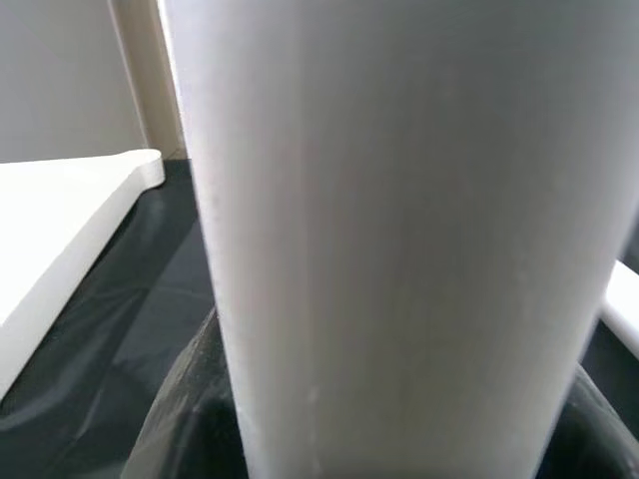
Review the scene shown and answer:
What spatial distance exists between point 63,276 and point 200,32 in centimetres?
35.1

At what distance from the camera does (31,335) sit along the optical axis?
282 millimetres

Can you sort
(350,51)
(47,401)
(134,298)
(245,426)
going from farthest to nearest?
(134,298)
(47,401)
(245,426)
(350,51)

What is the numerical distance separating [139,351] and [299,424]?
241 mm

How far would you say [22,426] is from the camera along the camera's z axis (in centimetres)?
21.9

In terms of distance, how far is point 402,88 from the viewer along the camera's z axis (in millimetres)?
42

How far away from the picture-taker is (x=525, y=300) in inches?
2.03

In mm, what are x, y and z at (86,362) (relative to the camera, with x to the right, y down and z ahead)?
(-149, 83, 261)

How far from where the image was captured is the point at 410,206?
0.046 m

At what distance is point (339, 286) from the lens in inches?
1.98

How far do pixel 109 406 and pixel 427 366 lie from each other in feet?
0.760

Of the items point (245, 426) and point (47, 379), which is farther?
point (47, 379)

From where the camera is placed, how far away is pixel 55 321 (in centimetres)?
30.4

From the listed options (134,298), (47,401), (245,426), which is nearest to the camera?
(245,426)

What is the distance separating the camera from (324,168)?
0.150 feet

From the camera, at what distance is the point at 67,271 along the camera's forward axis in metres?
0.339

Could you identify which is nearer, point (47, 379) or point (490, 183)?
point (490, 183)

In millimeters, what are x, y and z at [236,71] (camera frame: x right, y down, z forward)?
(-9, -18, 45)

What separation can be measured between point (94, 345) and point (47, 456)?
84 mm

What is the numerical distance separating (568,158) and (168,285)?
0.336 m

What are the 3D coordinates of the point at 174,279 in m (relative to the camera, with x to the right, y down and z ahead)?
(-0.123, 0.040, 0.347)

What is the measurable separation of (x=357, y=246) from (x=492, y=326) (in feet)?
0.069
